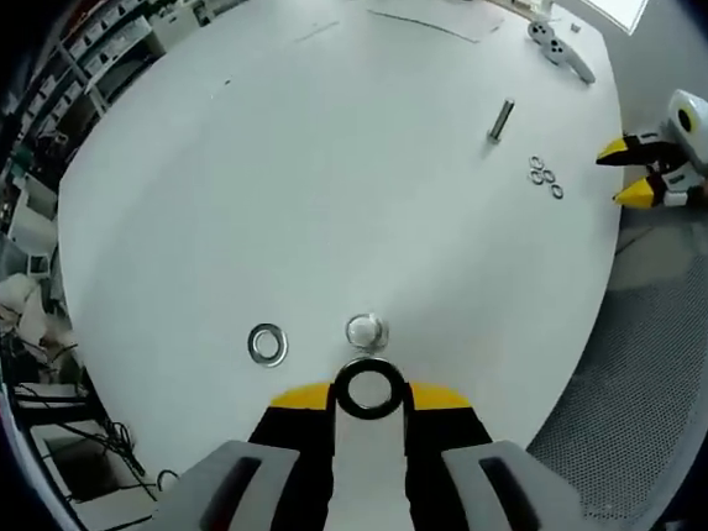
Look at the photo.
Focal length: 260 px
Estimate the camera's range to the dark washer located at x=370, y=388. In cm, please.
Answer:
19.0 centimeters
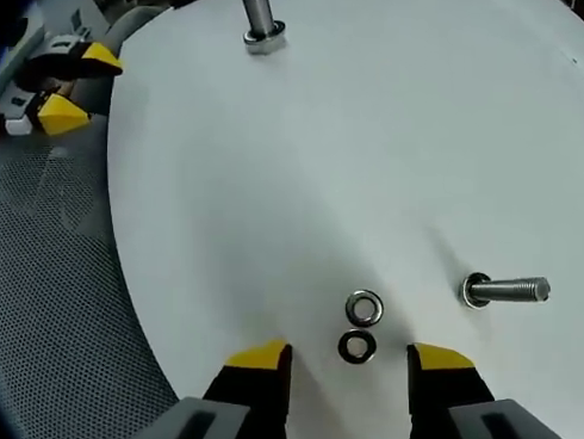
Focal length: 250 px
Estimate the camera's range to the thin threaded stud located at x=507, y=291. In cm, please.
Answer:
7.1 centimeters
